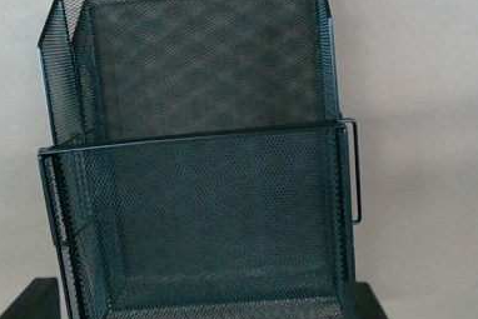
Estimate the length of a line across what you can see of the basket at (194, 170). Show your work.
Physical size: about 25.4 cm
Edge pixels: (44, 186), (349, 158)
Apparent size = sqrt((349 - 44)^2 + (186 - 158)^2) = 306 px
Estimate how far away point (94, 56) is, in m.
0.520
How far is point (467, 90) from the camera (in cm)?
52.7
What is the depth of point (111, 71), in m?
0.530
